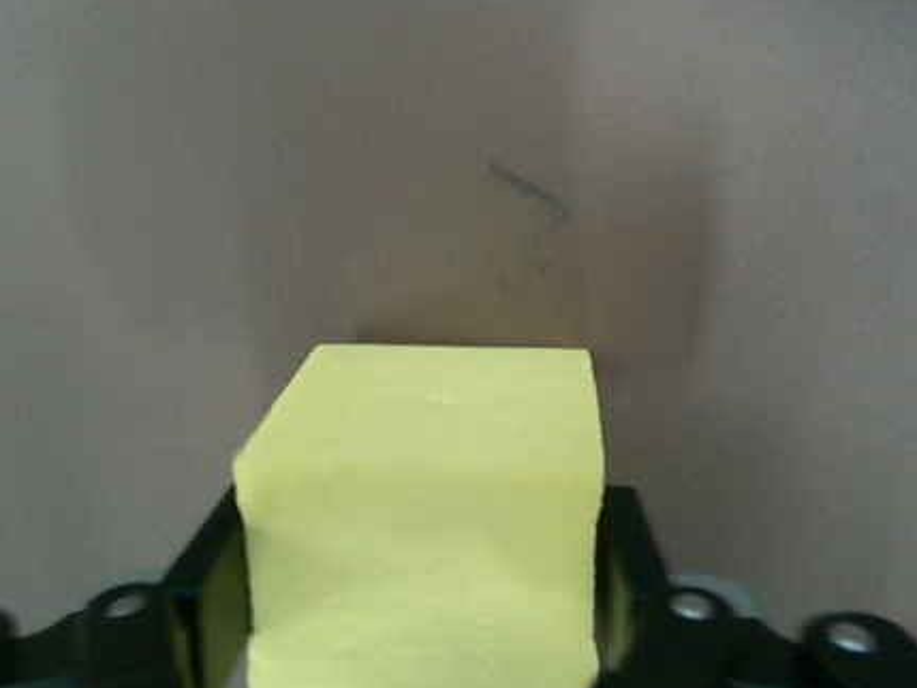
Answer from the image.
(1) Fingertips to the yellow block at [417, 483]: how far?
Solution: The Euclidean distance from the gripper fingertips to the yellow block at [417, 483] is 4.1 cm.
